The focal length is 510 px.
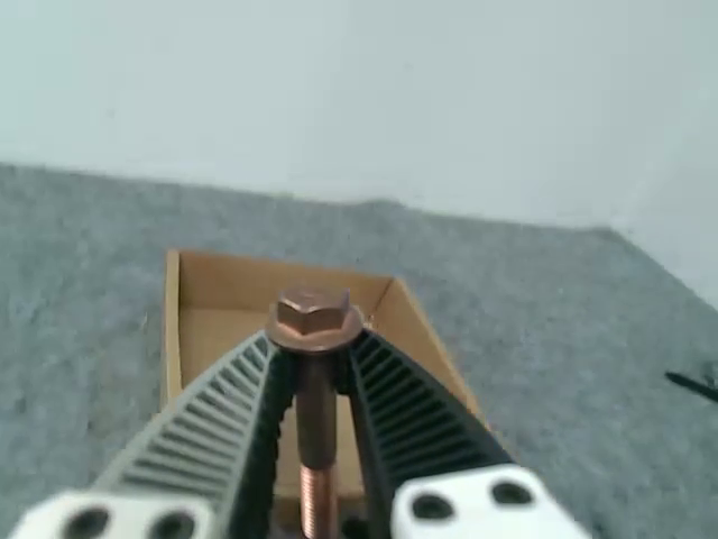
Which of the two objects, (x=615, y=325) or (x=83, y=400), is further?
(x=615, y=325)

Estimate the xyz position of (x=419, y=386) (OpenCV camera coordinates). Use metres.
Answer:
(0.012, 0.023, 0.103)

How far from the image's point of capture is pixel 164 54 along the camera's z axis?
1.482ft

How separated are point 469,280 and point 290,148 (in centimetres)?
24.4

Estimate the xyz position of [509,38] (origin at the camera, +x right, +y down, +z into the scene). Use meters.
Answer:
(0.163, -0.250, 0.546)

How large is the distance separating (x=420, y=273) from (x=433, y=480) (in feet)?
1.55

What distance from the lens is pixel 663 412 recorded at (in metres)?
0.47

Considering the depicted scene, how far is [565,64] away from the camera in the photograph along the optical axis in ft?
1.93

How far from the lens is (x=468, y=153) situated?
2.051 ft

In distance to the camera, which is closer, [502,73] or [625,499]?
[625,499]

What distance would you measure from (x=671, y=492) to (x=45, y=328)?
453mm

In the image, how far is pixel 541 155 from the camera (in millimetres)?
669

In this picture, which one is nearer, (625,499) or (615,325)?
(625,499)

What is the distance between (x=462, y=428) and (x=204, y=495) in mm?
45

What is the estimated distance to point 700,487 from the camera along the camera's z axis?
0.39 meters

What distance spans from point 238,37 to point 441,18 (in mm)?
201

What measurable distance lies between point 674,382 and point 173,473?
0.57 m

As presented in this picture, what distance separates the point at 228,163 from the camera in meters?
0.53

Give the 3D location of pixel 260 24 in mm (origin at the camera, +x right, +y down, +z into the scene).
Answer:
(-87, -223, 458)

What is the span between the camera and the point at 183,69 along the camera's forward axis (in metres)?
0.46

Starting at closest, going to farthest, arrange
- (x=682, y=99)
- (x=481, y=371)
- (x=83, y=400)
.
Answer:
(x=83, y=400)
(x=481, y=371)
(x=682, y=99)

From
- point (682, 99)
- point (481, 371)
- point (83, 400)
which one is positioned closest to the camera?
point (83, 400)

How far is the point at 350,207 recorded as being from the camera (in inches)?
24.56
